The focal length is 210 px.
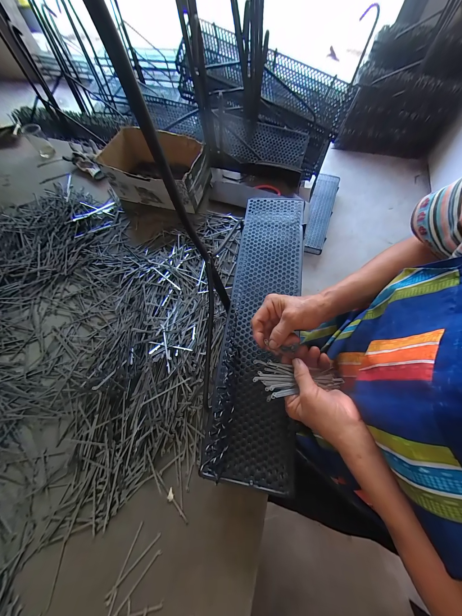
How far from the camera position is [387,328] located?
9.83 inches

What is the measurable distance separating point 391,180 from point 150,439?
1.848 m

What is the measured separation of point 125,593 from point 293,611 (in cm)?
73.2

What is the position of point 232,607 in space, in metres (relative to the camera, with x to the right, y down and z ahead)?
(0.002, 0.464, 0.320)

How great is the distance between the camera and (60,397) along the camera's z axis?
1.448 ft

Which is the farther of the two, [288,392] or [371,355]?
[288,392]

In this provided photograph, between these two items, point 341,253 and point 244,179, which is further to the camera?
point 341,253

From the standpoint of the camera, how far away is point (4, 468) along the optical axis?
0.395m

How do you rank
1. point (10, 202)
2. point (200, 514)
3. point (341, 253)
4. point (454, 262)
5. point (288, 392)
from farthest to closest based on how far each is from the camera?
1. point (341, 253)
2. point (10, 202)
3. point (200, 514)
4. point (288, 392)
5. point (454, 262)

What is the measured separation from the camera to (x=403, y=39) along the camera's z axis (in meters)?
1.021

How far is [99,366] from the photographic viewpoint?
452 mm

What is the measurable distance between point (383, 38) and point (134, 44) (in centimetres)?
191.2

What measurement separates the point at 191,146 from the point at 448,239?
65.2 centimetres

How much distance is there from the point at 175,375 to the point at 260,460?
0.213 m

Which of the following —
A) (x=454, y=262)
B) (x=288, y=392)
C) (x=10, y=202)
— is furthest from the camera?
(x=10, y=202)

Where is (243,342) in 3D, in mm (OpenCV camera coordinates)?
(24, 65, 395)

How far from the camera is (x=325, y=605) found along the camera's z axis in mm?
688

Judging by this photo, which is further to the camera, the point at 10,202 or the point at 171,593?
the point at 10,202

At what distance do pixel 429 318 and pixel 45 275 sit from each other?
0.802 m

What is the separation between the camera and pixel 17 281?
557 mm

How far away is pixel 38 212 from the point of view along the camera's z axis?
638 mm

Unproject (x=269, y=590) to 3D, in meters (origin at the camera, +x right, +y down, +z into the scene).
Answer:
(0.128, 0.940, 0.688)

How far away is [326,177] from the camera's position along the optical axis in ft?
4.249
